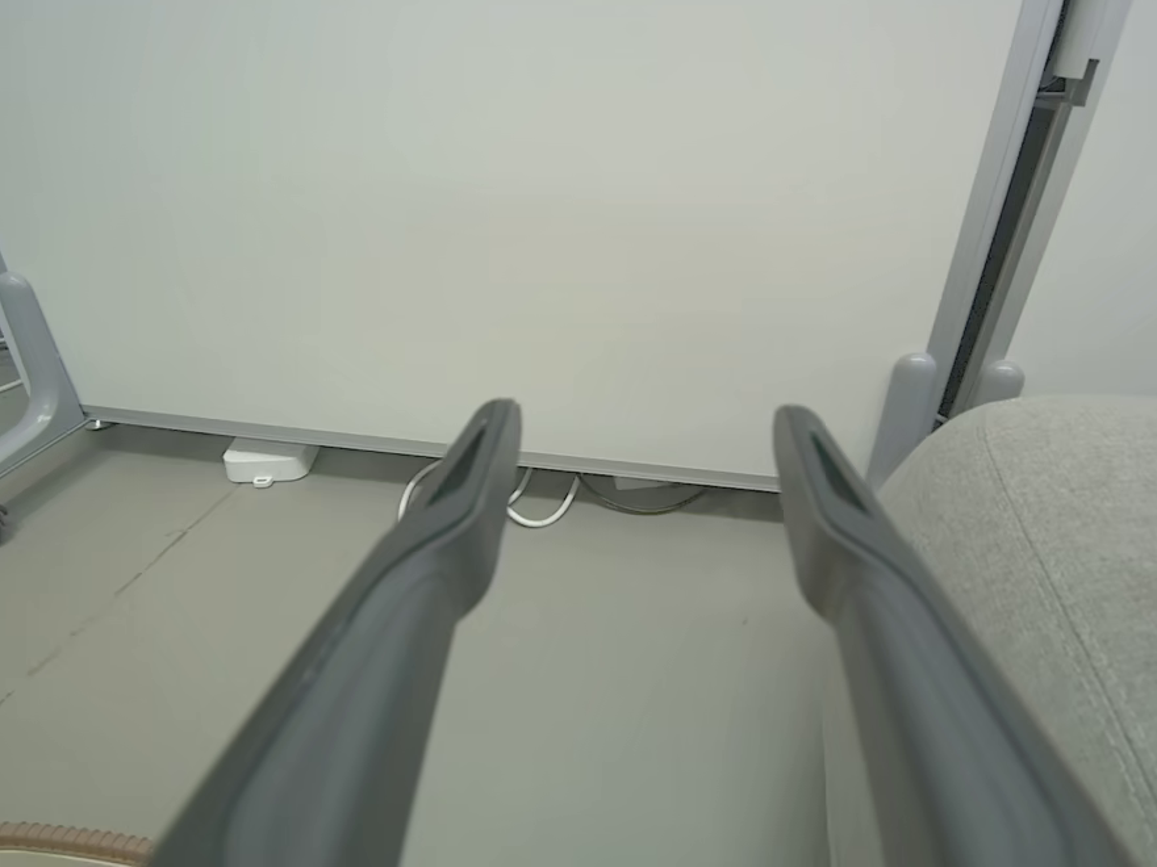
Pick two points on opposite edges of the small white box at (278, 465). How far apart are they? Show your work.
True span ≈ 9.8 cm
Edge pixels: (224, 460), (309, 469)
Span in the image = sqrt((309 - 224)^2 + (469 - 460)^2) = 85 px
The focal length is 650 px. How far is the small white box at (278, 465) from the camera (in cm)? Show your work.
Distance = focal length * true span / span in the image = 650 * 9.8 / 85 = 74.9 cm
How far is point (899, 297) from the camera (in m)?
0.593
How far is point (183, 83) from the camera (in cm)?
56.0
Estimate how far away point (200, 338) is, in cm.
69.7
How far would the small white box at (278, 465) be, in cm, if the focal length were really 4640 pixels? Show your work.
Distance = focal length * true span / span in the image = 4640 * 9.8 / 85 = 535.0 cm
